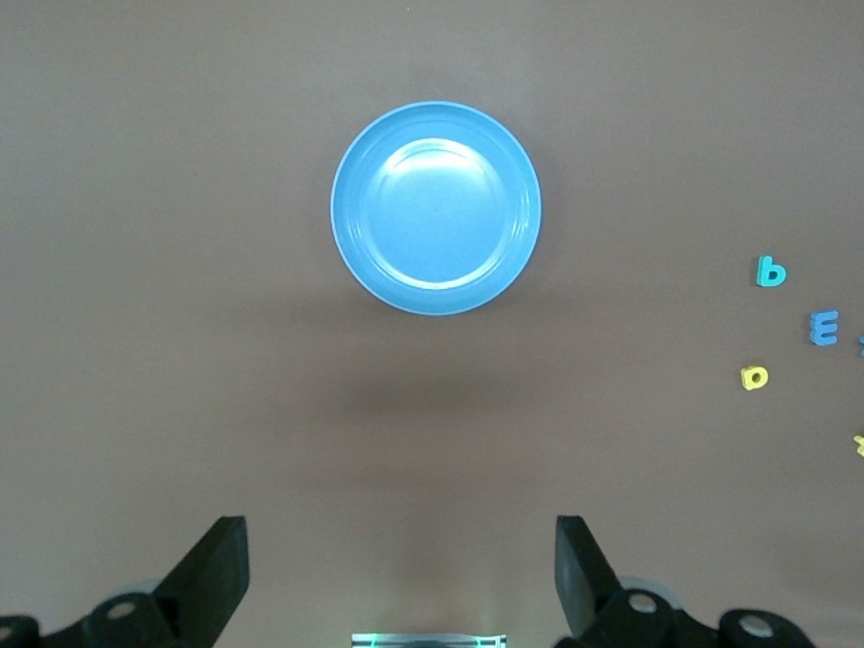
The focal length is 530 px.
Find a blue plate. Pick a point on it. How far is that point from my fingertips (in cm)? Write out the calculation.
Where the fingertips would meet: pixel (403, 527), depth: about 16.4 cm
Blue plate: pixel (436, 196), depth: about 50.5 cm
Forward = object depth - fingertip depth = 50.5 - 16.4 = 34.1 cm
Right of the fingertips: about 1.1 cm
Down from the fingertips: about -19.1 cm
Total distance = sqrt(forward^2 + right^2 + down^2) = sqrt(34.1^2 + 1.1^2 + (-19.1)^2) = 39.1 cm
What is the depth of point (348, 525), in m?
0.603
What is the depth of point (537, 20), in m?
0.469
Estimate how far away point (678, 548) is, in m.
0.618
